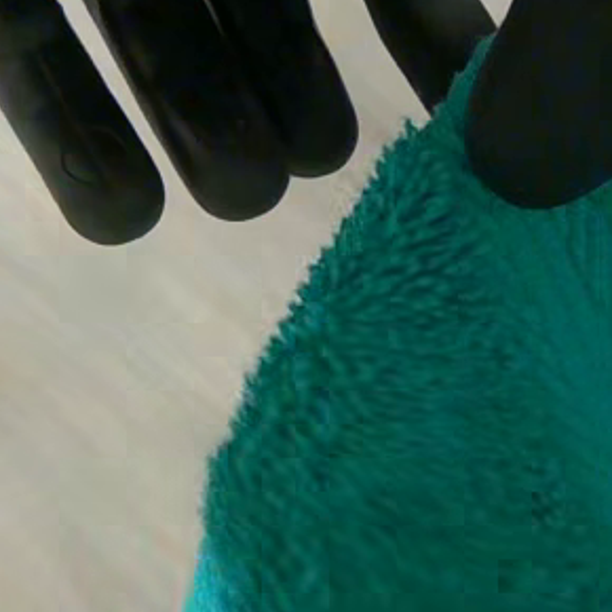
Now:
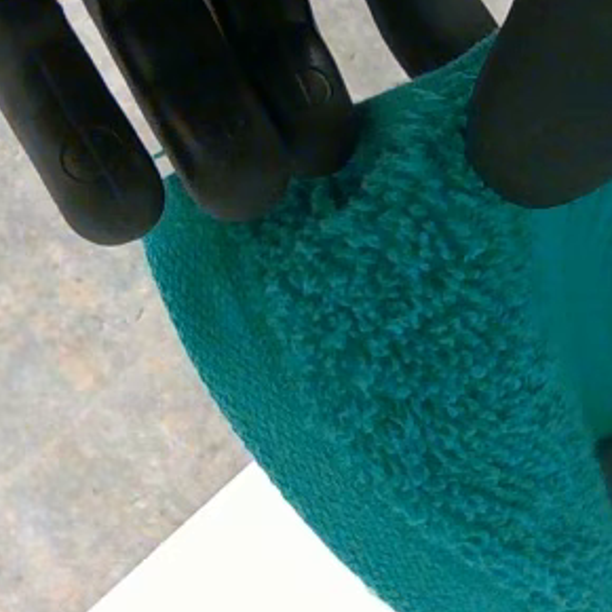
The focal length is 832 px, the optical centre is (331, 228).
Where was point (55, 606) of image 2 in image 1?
out of view
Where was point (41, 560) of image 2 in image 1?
out of view
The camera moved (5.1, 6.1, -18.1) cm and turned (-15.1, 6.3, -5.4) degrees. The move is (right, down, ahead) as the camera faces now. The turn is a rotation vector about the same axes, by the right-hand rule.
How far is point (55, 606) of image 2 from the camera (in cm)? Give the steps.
Match in image 1: out of view, so can't triangulate
Depth ≈ 63.9 cm
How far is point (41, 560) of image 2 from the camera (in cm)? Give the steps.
Match in image 1: out of view, so can't triangulate
Depth ≈ 63.6 cm
